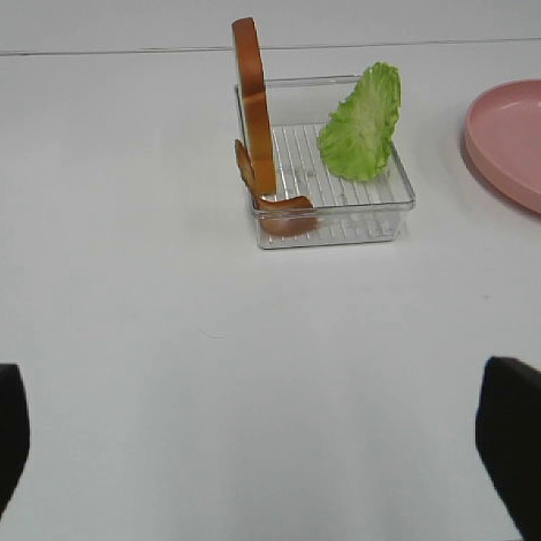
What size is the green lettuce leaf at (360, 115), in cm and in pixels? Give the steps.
Actual size ≈ 10.6 cm
Endpoints: (347, 177), (371, 67)
Apparent size = sqrt((371 - 347)^2 + (177 - 67)^2) = 113 px
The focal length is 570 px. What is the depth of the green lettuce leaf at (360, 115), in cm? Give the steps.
Distance = focal length * actual size / apparent size = 570 * 10.6 / 113 = 53.5 cm
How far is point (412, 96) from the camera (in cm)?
63.5
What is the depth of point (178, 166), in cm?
55.1
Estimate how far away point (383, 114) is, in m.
0.512
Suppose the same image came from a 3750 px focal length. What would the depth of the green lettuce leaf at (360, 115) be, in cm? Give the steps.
Distance = focal length * actual size / apparent size = 3750 * 10.6 / 113 = 351.8 cm
